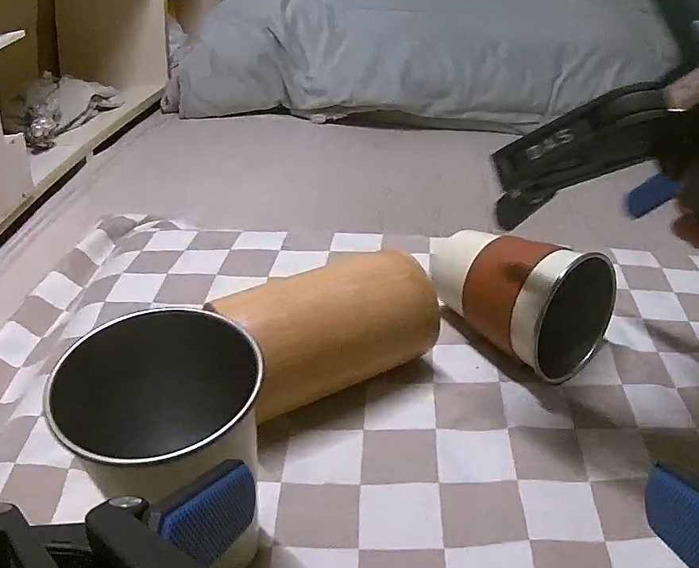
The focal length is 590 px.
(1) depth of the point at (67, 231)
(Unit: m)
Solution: The distance between the lens and the point at (67, 231) is 0.609 m.
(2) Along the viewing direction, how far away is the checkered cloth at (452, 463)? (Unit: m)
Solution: The distance from the camera to the checkered cloth at (452, 463) is 0.289 m.
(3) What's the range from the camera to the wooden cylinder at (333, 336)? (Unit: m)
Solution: The wooden cylinder at (333, 336) is at a depth of 0.301 m.
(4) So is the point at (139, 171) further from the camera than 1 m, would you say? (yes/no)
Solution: no
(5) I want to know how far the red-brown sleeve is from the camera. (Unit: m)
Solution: The depth of the red-brown sleeve is 0.337 m.
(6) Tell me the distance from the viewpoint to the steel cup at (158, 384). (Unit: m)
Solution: The steel cup at (158, 384) has a depth from the camera of 0.236 m.
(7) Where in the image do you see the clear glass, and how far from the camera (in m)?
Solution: I don't see any clear glass in this image.
